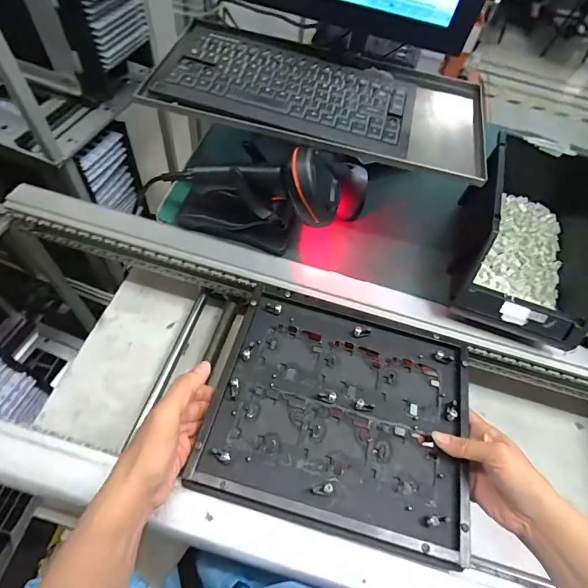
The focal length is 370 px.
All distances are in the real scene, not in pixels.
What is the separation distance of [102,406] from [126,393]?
0.031m

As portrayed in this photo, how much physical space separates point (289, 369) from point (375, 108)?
31.9cm

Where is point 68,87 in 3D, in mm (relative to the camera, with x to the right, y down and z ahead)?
(-374, -342, 616)

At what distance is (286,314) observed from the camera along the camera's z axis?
458mm

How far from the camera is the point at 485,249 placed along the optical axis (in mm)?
429

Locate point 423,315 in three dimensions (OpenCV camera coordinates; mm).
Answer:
(169, 28, 484)

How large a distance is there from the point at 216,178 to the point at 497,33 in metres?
2.573

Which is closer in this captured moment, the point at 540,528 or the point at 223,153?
the point at 540,528

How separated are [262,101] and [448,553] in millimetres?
490

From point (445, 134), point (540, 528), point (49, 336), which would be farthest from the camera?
point (49, 336)

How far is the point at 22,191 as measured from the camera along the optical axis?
19.80 inches

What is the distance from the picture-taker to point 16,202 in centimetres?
49.8

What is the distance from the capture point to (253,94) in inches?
16.71

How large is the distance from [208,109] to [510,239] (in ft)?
1.459

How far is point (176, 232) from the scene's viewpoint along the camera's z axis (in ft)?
1.666

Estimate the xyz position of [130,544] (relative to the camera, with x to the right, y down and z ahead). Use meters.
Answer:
(-0.126, 0.193, 0.287)

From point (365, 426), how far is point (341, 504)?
3.17 inches

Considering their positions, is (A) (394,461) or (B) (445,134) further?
(B) (445,134)

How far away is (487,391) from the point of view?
553 mm

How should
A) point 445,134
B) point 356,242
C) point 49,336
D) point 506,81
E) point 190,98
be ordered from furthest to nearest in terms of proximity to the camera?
point 506,81 → point 49,336 → point 356,242 → point 445,134 → point 190,98

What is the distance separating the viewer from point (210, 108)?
16.46 inches

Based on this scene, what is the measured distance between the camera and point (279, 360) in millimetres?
430

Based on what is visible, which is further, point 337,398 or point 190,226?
point 190,226
